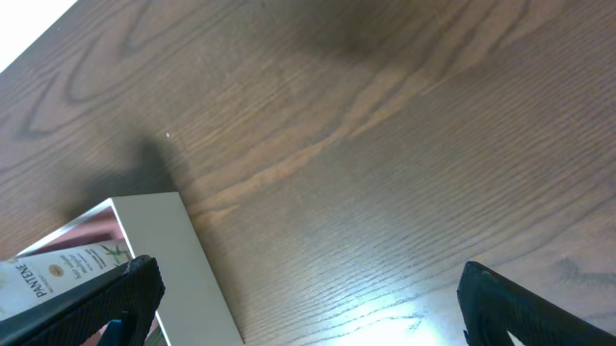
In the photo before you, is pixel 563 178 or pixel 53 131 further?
pixel 53 131

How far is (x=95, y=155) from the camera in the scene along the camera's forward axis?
39.9 centimetres

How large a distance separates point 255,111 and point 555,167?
0.925ft

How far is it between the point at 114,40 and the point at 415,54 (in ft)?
1.192

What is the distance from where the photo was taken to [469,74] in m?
0.279

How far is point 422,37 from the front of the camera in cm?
29.0

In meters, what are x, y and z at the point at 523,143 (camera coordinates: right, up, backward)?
(0.188, 0.024, -0.267)

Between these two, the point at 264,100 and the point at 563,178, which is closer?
the point at 563,178

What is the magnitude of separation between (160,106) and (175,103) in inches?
0.87

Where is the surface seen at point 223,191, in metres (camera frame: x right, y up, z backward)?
(-0.090, -0.022, -0.347)

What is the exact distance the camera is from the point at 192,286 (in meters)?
0.311

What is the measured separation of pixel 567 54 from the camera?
258mm

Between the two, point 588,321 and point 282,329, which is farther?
point 282,329

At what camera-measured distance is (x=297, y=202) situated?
32.3 cm

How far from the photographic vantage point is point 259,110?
33.5 cm

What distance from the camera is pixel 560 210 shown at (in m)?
0.259

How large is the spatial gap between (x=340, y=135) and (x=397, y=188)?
76 millimetres
